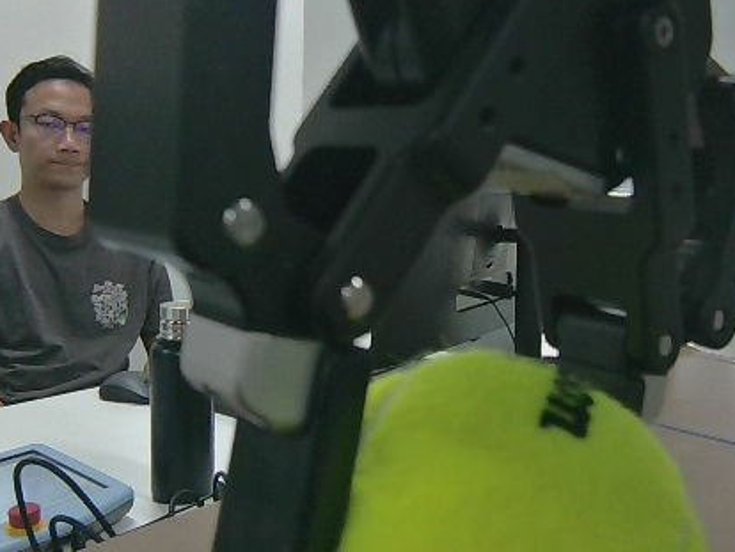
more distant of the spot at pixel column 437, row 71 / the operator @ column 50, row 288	the operator @ column 50, row 288
